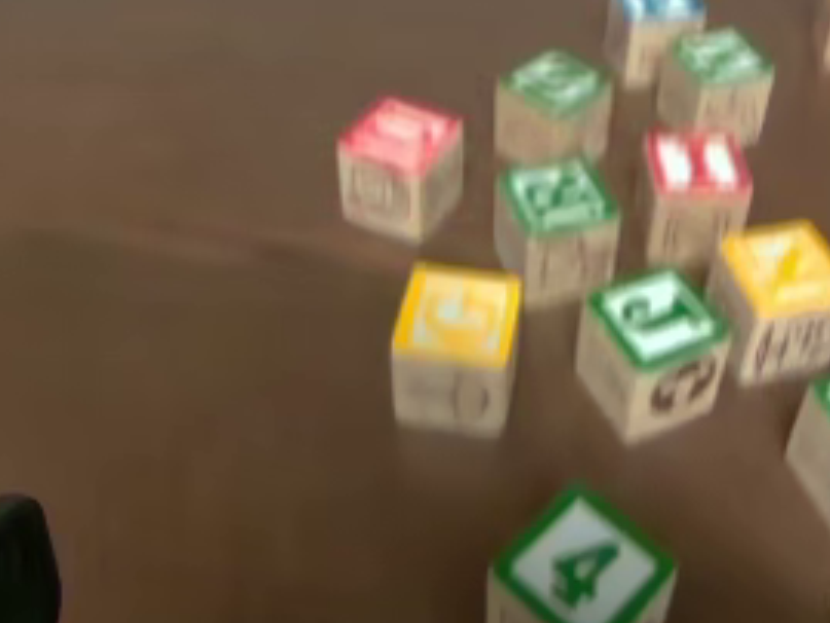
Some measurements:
Prompt: What's the actual width across the yellow block at (458, 306)? Use centimeters.
Response: Approximately 3.1 cm

Prompt: how wide would u say the cube at (405, 140) is
Use centimeters.
Response: Approximately 3.8 cm

Prompt: Which sits in front relative to the camera, the yellow block at (458, 306) or the cube at (405, 140)?
Response: The yellow block

